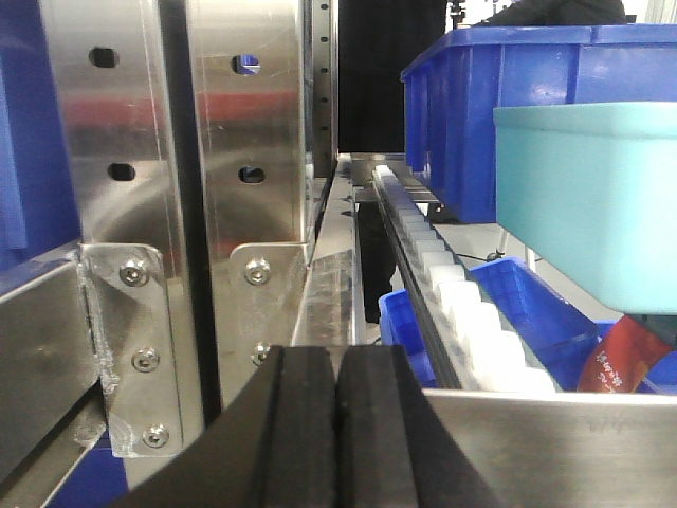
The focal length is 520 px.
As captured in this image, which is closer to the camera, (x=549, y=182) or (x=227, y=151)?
(x=227, y=151)

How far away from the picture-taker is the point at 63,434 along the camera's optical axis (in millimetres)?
262

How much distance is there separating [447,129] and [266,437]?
1.556 feet

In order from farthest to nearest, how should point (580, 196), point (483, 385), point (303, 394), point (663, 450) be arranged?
point (580, 196) > point (483, 385) > point (663, 450) > point (303, 394)

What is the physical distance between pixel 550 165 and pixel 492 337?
139mm

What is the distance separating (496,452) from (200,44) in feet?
0.65

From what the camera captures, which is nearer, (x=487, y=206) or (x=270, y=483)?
(x=270, y=483)

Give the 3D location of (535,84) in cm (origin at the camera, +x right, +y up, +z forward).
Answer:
(17.9, 12.4, 44.7)

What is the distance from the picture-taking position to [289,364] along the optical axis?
0.10 m

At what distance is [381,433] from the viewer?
79 mm

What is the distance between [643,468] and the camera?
0.509 ft

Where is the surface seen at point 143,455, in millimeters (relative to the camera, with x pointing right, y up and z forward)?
(-105, -131, 304)

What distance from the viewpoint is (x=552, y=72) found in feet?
1.45

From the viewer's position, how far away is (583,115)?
28.3 cm

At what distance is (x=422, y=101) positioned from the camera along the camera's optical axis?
69.6 cm

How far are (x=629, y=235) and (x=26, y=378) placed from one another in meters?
0.29

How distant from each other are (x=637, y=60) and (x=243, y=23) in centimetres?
35.6

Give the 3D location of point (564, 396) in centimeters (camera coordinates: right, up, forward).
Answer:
(6.9, -4.8, 15.2)

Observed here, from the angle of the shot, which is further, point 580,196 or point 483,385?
point 580,196

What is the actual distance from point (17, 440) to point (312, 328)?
0.13 metres

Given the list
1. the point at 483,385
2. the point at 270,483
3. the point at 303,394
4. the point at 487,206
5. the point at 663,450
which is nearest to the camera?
the point at 270,483

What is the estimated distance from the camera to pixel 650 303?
262 mm

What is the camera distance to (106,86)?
233 mm
